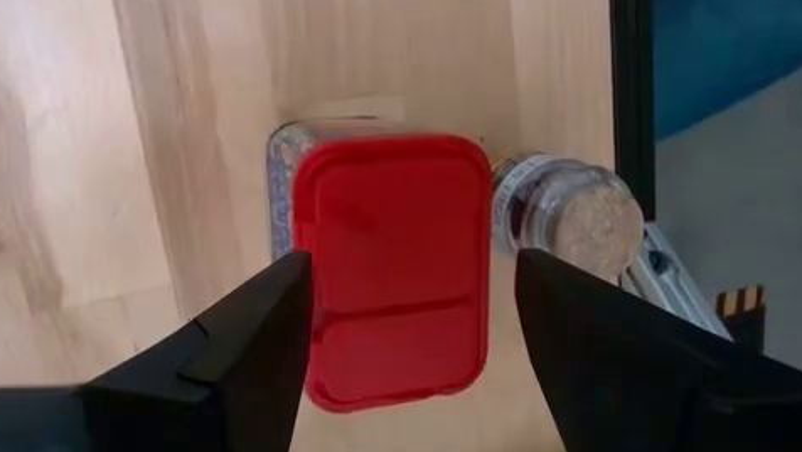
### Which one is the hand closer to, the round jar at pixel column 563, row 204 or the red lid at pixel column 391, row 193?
The red lid.

